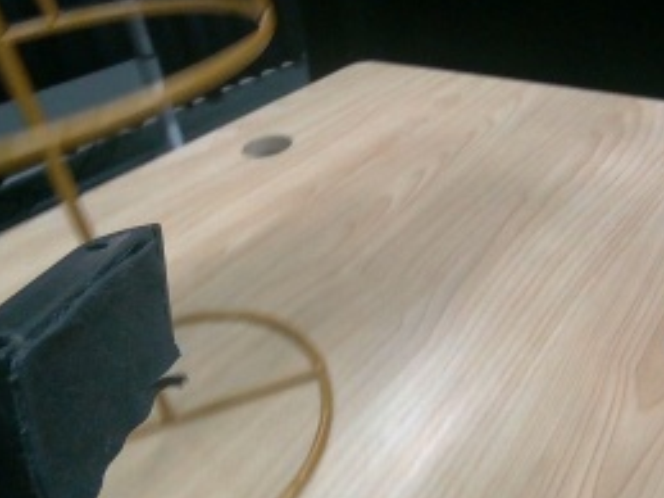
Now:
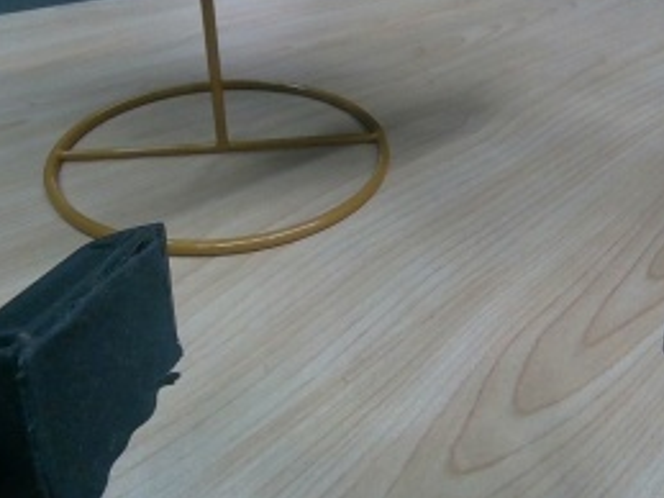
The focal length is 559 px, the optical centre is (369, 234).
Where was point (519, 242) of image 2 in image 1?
[468, 491]
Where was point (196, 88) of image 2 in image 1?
hidden
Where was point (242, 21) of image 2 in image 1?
[177, 220]
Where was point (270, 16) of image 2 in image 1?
[202, 208]
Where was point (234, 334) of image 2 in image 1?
out of view
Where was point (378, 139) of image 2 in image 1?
[320, 374]
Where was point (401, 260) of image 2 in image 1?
out of view
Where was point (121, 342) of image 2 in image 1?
on the gripper
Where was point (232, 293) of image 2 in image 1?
out of view
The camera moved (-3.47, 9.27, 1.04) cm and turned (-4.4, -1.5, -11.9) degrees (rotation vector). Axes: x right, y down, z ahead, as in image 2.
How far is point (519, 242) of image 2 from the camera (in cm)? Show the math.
Same point in image 1: (468, 491)
Lens distortion: small
Corrected for the turn = (468, 491) rotated by (4.4, 1.5, 11.9) degrees = (430, 457)
Disparity in y = 457 - 242 = 215 px
Pixels from centre = 457 - 234 = 223 px
Depth = (focal length * move down - pixels from centre * move ahead) / disparity = (559 * 9.27 - 223 * 1.04) / 215 = (5181.93 - 231.92) / 215 = 4950.01 / 215 = 23.0 cm
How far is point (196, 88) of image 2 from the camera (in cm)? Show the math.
Same point in image 1: hidden, so can't triangulate
Estimated depth ≈ 32.9 cm
